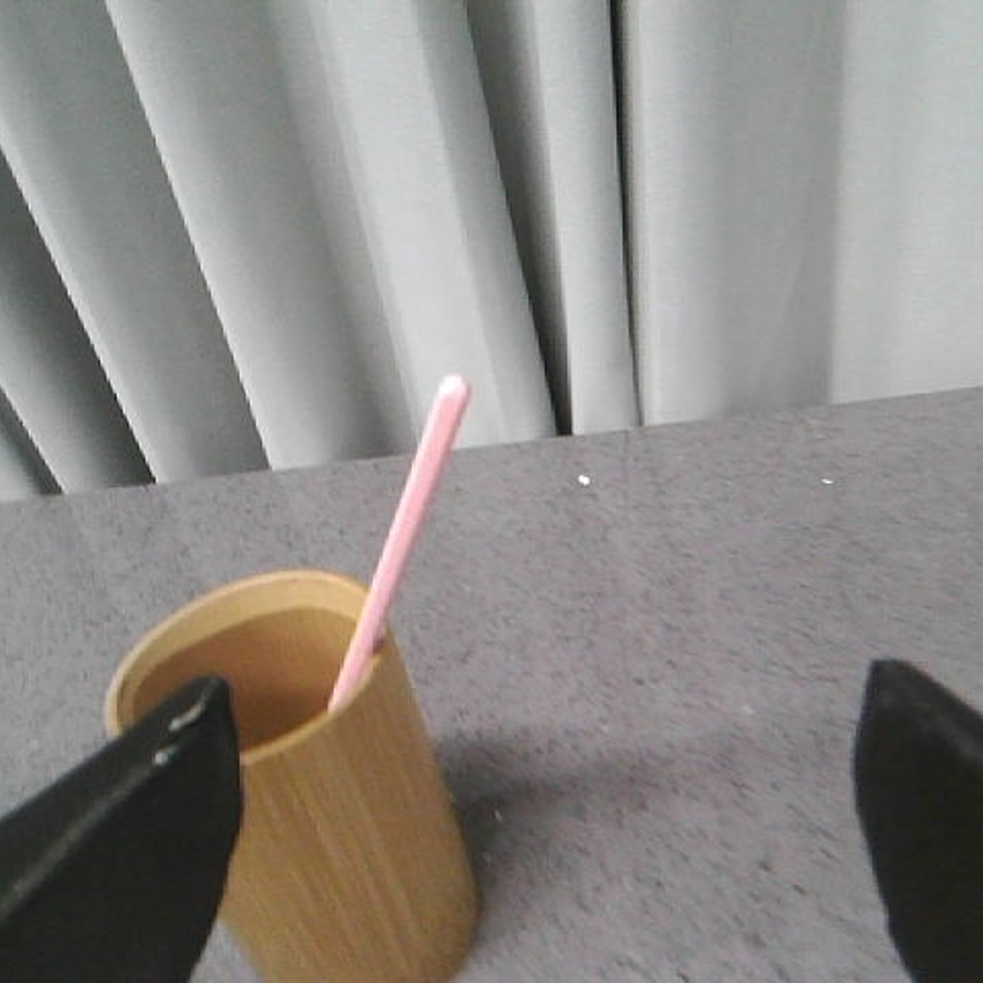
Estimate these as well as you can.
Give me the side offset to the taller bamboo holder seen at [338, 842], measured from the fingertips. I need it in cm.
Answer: left by 6 centimeters
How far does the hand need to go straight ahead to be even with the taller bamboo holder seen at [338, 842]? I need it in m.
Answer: 0.13 meters
